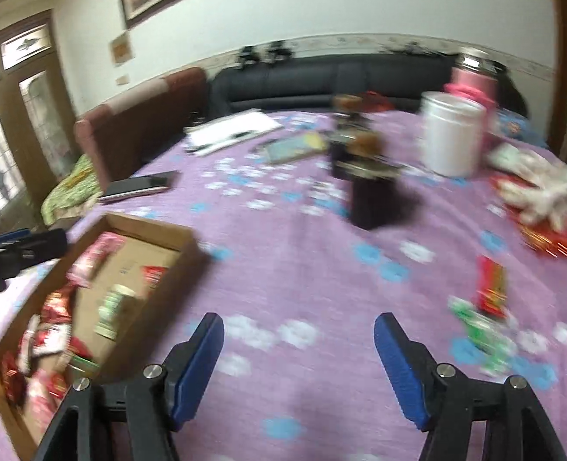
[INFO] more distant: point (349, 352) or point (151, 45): Point (151, 45)
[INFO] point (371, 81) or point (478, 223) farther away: Point (371, 81)
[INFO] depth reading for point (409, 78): 1063 millimeters
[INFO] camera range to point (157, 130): 1369 millimeters
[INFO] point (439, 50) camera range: 1042 millimeters
